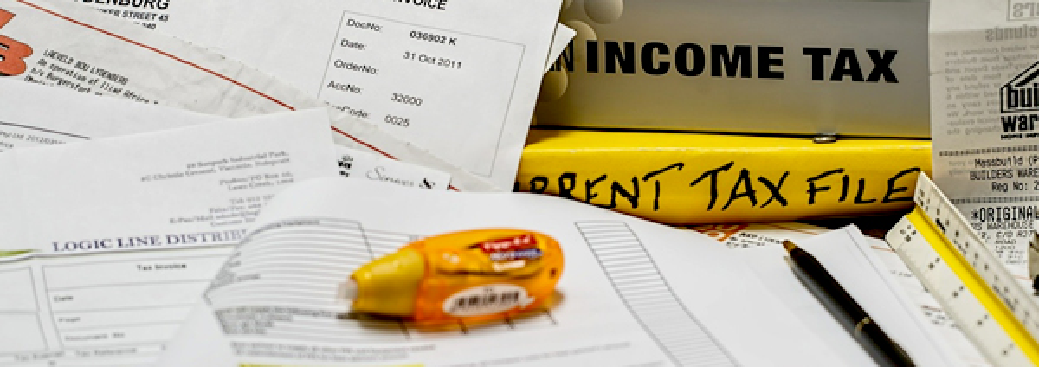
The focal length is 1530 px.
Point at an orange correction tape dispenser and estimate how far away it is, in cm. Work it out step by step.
Pixel: (459, 277)
Edges: (340, 293), (561, 263)
Span in the image = sqrt((561 - 340)^2 + (293 - 263)^2) = 223 px
True span ≈ 7.0 cm
Distance from the camera = focal length * true span / span in the image = 1530 * 7.0 / 223 = 48.0 cm
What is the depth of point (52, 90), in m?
0.563
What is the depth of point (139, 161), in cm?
54.0
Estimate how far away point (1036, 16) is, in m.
0.551
